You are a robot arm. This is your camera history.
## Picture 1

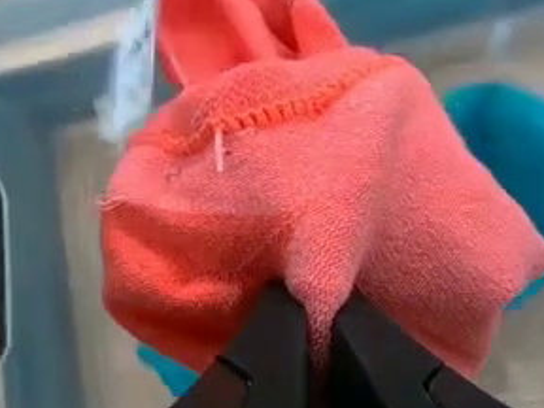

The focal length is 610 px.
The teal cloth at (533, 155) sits 8 inches from the camera.
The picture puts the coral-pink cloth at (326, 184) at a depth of 4 inches.
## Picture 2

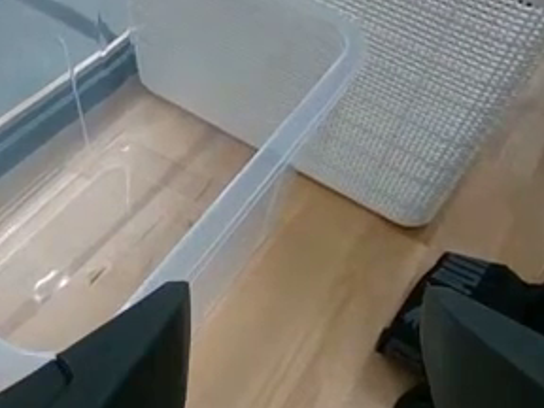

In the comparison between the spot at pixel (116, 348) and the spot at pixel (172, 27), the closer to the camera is the spot at pixel (116, 348).
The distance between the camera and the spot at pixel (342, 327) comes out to 15 inches.
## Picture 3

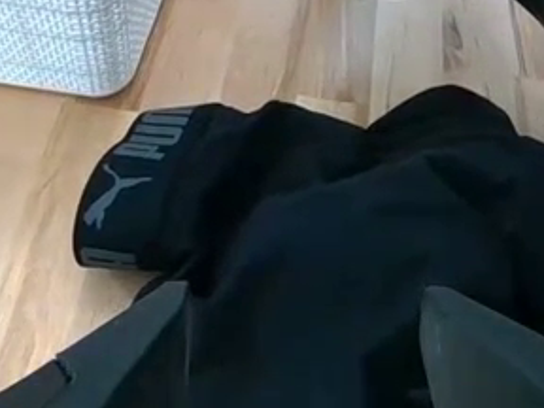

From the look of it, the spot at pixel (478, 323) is 3 inches from the camera.
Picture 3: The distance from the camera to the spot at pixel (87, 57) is 13 inches.
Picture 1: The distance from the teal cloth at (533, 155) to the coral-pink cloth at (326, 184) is 5 inches.
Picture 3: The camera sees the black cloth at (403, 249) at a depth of 9 inches.
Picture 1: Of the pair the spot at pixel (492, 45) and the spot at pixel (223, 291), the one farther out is the spot at pixel (492, 45).
